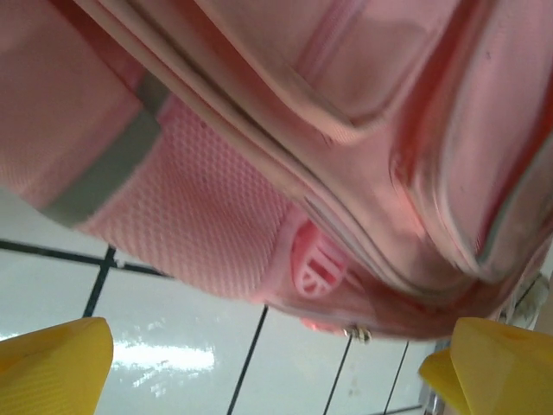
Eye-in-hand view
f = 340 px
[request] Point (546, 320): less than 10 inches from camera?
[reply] no
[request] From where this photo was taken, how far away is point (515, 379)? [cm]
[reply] 7.1 centimetres
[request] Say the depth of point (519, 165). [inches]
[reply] 7.9 inches
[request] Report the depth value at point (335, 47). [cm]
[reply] 12.2 centimetres
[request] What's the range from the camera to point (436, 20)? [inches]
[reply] 5.6 inches
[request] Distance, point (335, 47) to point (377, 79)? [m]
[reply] 0.020 metres
